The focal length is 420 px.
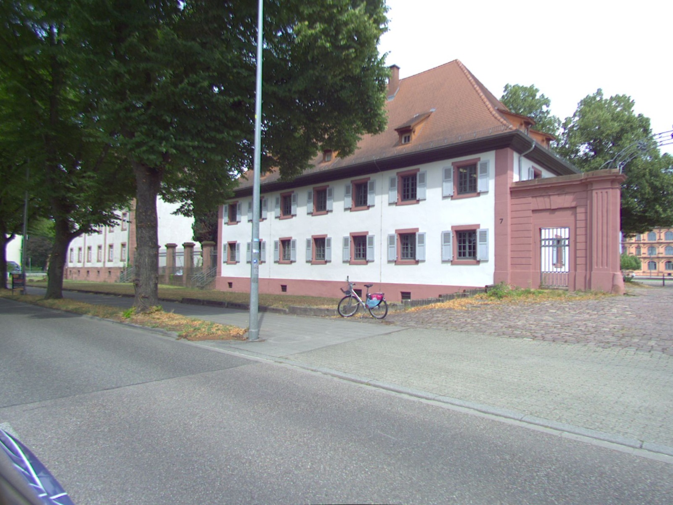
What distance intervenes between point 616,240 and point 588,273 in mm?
1481

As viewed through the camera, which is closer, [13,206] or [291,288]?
[291,288]

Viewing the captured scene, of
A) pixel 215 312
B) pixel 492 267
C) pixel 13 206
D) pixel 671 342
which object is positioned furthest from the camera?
pixel 13 206

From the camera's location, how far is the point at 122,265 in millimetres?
46899

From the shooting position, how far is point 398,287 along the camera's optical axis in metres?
21.1

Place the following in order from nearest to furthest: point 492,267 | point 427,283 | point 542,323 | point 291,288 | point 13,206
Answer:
point 542,323 < point 492,267 < point 427,283 < point 291,288 < point 13,206

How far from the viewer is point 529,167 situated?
19108 millimetres

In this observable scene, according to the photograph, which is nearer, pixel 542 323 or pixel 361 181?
pixel 542 323

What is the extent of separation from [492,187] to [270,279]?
1613 cm

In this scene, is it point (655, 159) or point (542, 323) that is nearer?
point (542, 323)

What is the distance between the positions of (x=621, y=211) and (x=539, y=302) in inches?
203

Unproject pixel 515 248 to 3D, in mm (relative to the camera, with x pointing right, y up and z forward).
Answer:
(7546, 185, 17321)

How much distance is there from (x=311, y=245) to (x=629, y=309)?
693 inches

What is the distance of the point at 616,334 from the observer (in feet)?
26.5

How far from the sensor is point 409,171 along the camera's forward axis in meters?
21.0

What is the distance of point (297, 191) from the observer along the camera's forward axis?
27.0 metres

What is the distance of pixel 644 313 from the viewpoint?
33.9 feet

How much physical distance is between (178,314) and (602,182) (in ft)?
50.7

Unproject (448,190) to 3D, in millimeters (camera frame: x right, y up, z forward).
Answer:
(5230, 2799, 19327)

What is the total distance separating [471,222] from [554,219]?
340 cm

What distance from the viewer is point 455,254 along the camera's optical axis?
19.0 meters

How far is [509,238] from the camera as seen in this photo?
56.7ft

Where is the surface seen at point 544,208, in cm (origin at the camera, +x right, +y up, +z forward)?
(847, 175, 1662)
